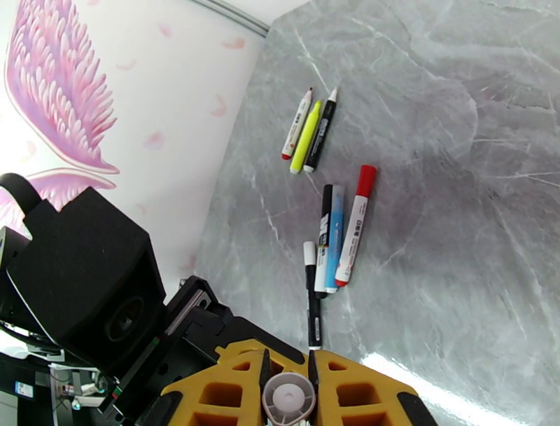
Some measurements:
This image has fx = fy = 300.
Estimate the real-world distance between the spot at pixel (477, 113) and the spot at pixel (486, 249).
(a) 142 mm
(b) 300 mm
(c) 67 mm
Answer:
a
what is distance of the spot at pixel (122, 286) to the camera
(a) 96 mm
(b) 211 mm
(c) 65 mm
(d) 142 mm
Answer:
c
Depth reading at the spot at pixel (129, 347)?
(a) 45 mm
(b) 85 mm
(c) 23 mm
Answer:
b
If you stretched a string from the spot at pixel (302, 291) straight to the spot at pixel (129, 347), how long would it be?
(a) 324 mm
(b) 199 mm
Answer:
a
how far away is the spot at pixel (486, 249) from the camera in this shot
(a) 222 mm
(b) 96 mm
(c) 146 mm
Answer:
a
Work out how far the spot at pixel (477, 113) is from the camera's viewpoint.
(a) 735 mm
(b) 355 mm
(c) 247 mm
(d) 511 mm
Answer:
c
Has the spot at pixel (302, 291) got more than 500 mm of space between it and the camera?
(a) No
(b) Yes
Answer:
a
The spot at pixel (54, 122) to the spot at pixel (236, 291), how far?
(a) 365 mm
(b) 566 mm
Answer:
b
